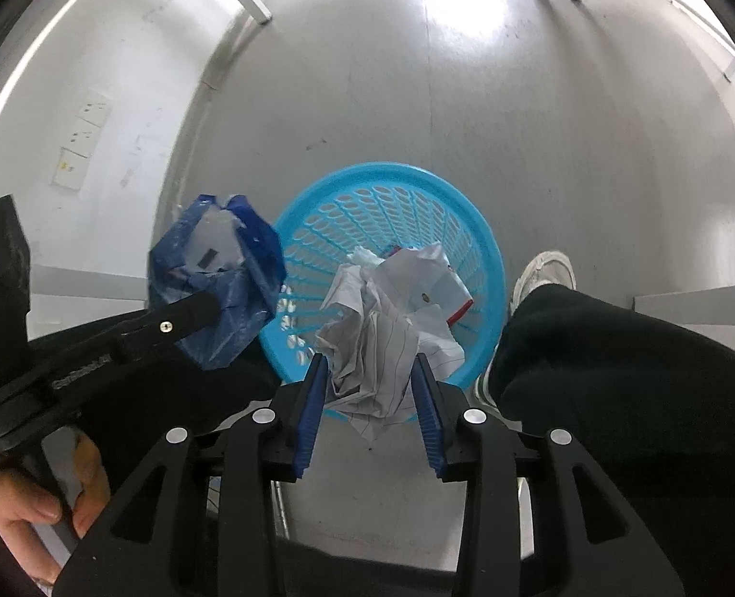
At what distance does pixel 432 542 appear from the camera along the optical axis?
0.466 m

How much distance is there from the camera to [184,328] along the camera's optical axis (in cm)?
12.1

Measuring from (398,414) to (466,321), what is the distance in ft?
0.828

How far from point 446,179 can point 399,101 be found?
22.8 centimetres

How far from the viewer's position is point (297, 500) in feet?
1.815

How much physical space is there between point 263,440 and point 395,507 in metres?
0.584

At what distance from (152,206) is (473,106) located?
2.761ft

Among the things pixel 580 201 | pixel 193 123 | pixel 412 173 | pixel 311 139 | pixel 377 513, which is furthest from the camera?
pixel 193 123

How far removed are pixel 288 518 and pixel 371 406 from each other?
0.692m

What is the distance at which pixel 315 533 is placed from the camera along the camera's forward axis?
1.759ft

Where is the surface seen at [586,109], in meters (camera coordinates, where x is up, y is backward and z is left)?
(0.422, -0.420, -0.494)

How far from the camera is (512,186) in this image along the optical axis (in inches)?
18.68

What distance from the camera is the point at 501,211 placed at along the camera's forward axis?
47.9 cm

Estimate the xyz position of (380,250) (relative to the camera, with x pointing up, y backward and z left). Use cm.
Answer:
(8.3, -50.2, -2.3)

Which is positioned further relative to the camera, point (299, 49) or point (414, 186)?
point (299, 49)

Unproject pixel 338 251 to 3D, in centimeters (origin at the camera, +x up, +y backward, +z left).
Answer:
(7.0, -43.2, 4.3)

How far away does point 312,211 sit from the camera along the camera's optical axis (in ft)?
1.077

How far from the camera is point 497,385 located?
0.354 metres

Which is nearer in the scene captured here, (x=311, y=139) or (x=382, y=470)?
(x=382, y=470)

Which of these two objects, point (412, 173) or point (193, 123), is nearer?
point (412, 173)

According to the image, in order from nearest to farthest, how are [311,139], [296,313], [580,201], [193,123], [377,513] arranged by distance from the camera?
[296,313], [580,201], [377,513], [311,139], [193,123]

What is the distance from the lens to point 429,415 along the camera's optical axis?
0.284 ft

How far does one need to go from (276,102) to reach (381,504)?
39.21 inches
